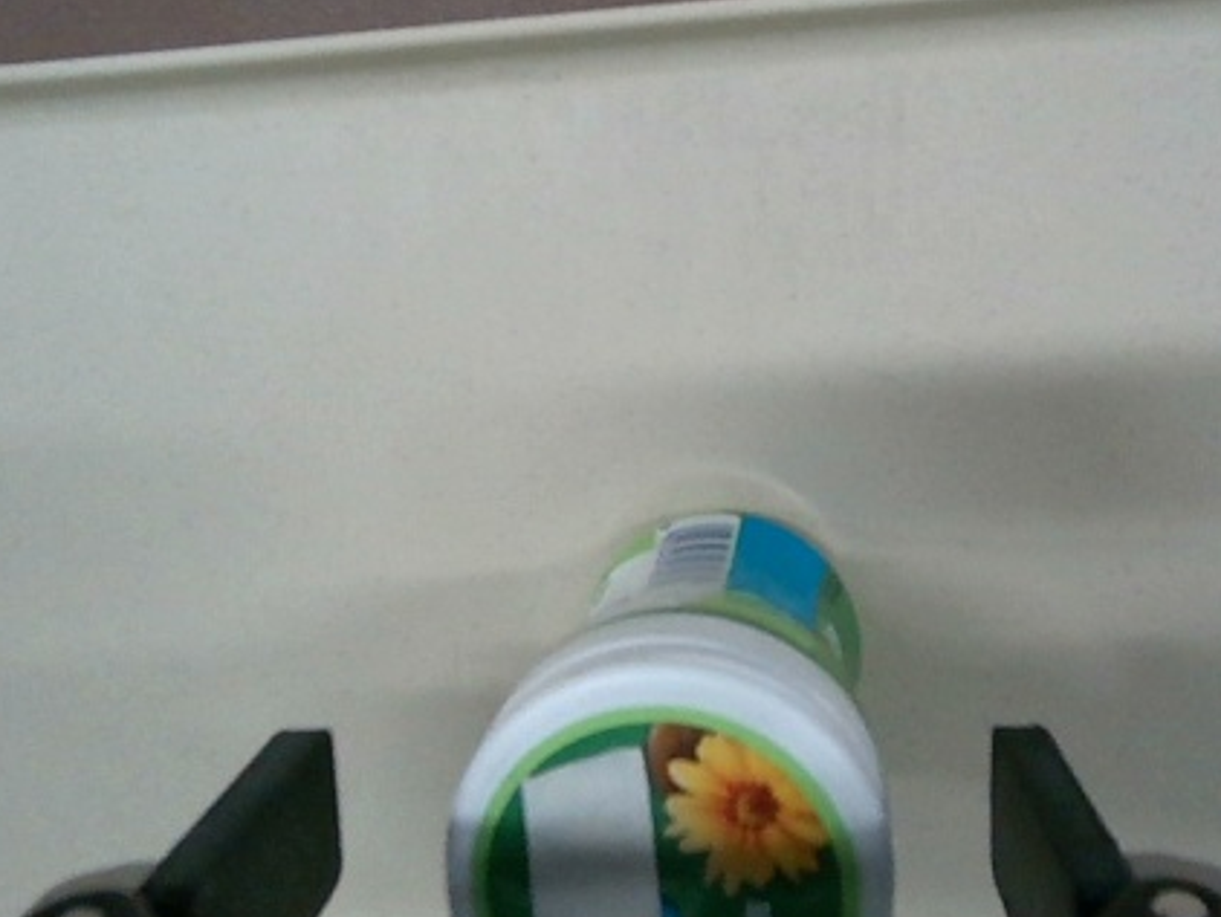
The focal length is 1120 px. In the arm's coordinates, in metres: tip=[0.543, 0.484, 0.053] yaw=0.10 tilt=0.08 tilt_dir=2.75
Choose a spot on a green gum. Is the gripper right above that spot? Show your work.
Green gum: pixel (672, 834)
Spot straight below the gripper: (669, 737)
Gap right in the picture ≈ 0.004 m
Gap up in the picture ≈ -0.001 m
Picture right, in the arm's axes = (cos(yaw), sin(yaw)) = (cos(0.10), sin(0.10)) = (0.995, 0.100)
Picture up, in the arm's axes = (-sin(yaw), cos(yaw)) = (-0.100, 0.995)
Move = gap right × picture right + gap up × picture up = 0.004 × (0.995, 0.100) + (-0.001) × (-0.100, 0.995) = (0.004, -0.001) m
Target = tip + move = (0.543, 0.484) + (0.004, -0.001) = (0.547, 0.483) m
Length of the move = √(0.004² + (-0.001)²) = 0.004 m
Lined up (within 0.02 m)? 0.004 < 0.02, so yes
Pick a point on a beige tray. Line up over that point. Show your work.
Beige tray: pixel (666, 235)
Spot straight below the gripper: (669, 737)
Gap right in the picture ≈ -0.006 m
Gap up in the picture ≈ 0.071 m
Picture right, in the arm's axes = (cos(yaw), sin(yaw)) = (cos(0.10), sin(0.10)) = (0.995, 0.100)
Picture up, in the arm's axes = (-sin(yaw), cos(yaw)) = (-0.100, 0.995)
Move = gap right × picture right + gap up × picture up = -0.006 × (0.995, 0.100) + 0.071 × (-0.100, 0.995) = (-0.013, 0.070) m
Target = tip + move = (0.543, 0.484) + (-0.013, 0.070) = (0.530, 0.554) m
Length of the move = √((-0.013)² + 0.070²) = 0.071 m
Lined up before the move (within 0.02 m)? 0.071 ≥ 0.02, so no
